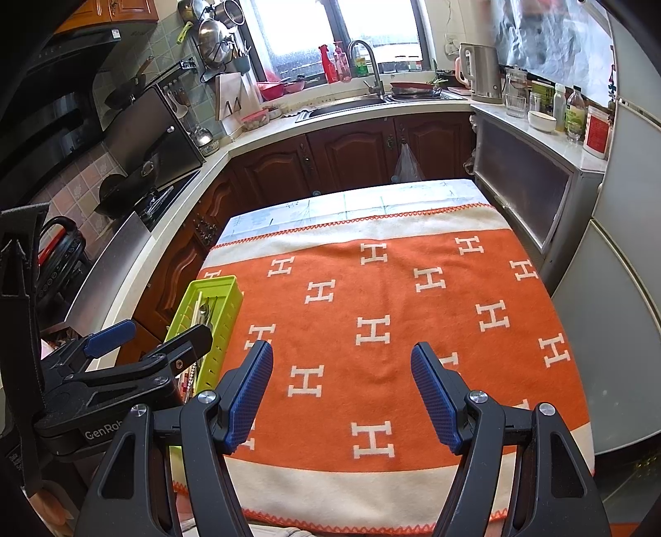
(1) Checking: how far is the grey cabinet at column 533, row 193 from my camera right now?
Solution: 63.0 cm
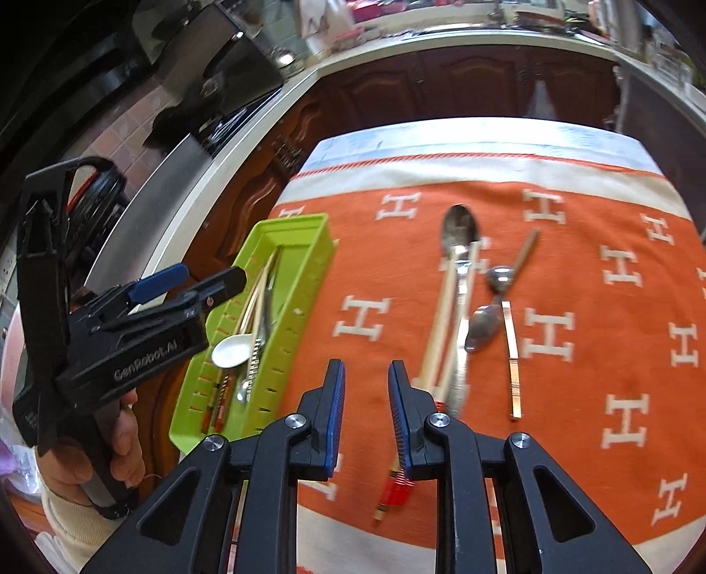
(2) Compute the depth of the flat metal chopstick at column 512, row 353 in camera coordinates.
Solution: 19.5 cm
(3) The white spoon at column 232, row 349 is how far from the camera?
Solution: 28.3 cm
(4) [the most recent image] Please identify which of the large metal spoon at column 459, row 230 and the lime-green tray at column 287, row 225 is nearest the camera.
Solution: The large metal spoon
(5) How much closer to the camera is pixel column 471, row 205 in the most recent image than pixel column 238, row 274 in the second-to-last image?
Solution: 21.2 cm
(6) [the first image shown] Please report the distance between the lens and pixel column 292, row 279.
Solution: 44.6 cm
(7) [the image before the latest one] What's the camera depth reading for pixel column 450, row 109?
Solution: 83.8 cm
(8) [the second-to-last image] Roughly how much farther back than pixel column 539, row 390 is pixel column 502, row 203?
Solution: 59.8 cm
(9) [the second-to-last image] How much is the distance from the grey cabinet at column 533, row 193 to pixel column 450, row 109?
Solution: 52.3 cm
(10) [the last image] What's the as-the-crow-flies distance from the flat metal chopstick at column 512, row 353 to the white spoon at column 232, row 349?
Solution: 28.5 cm
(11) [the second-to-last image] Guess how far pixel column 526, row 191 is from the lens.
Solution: 66.6 cm
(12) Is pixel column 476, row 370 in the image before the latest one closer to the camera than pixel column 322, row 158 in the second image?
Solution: Yes
